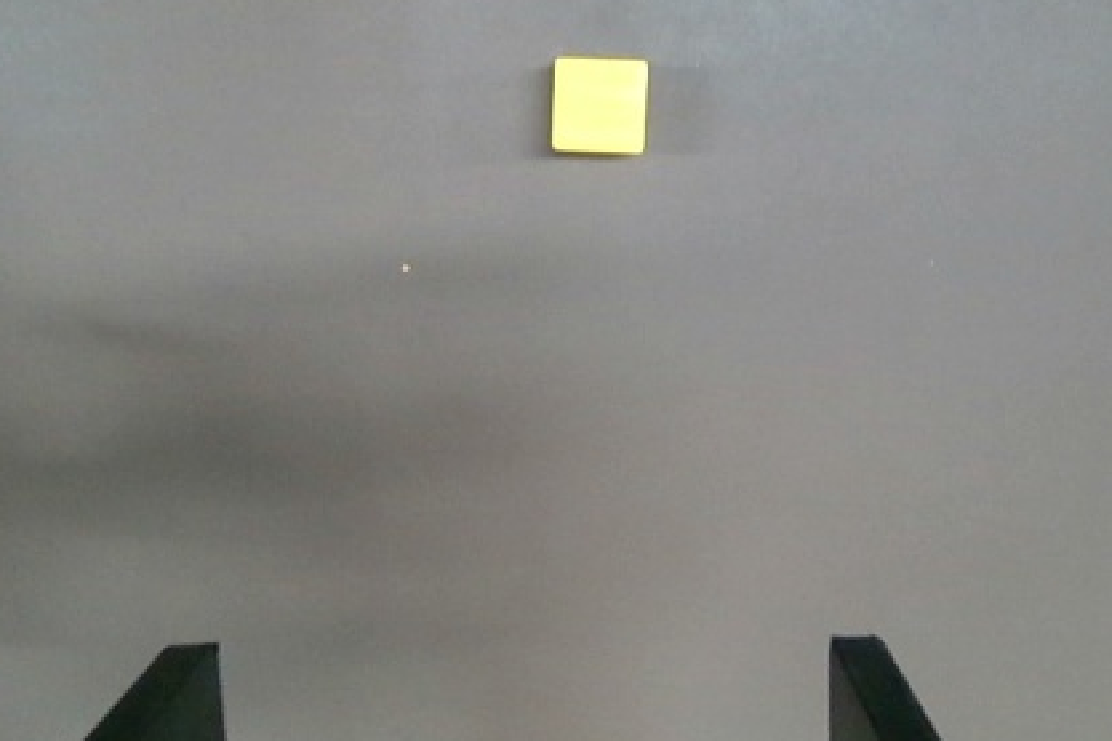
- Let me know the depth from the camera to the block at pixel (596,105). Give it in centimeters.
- About 55.1 centimeters.
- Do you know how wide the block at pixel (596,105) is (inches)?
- About 2.1 inches.
